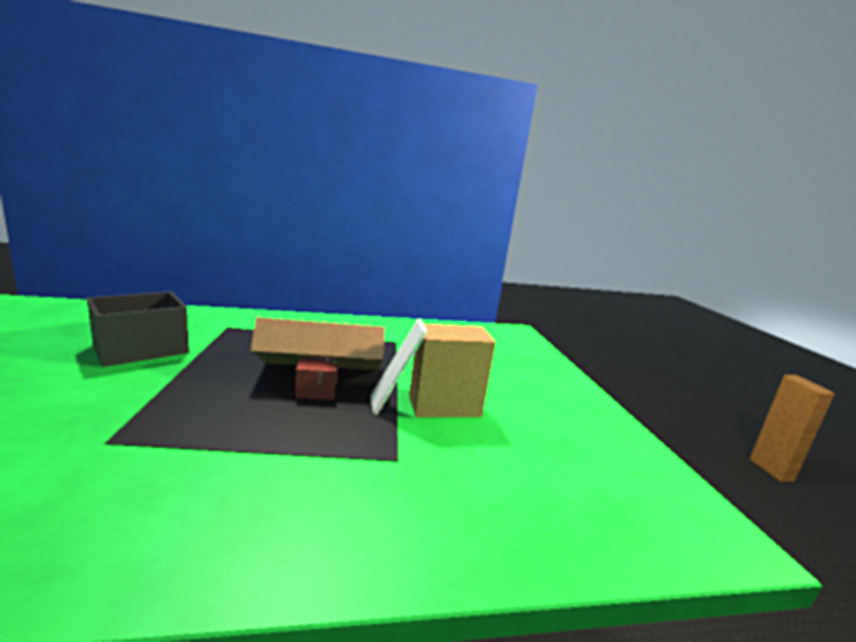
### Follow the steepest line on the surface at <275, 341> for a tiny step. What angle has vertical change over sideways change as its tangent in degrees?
56

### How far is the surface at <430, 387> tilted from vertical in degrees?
0

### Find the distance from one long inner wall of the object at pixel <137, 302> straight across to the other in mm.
73

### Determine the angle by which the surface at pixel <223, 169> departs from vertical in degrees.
0

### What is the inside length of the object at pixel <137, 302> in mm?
94

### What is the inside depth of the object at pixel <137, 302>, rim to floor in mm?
66

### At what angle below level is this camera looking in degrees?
18

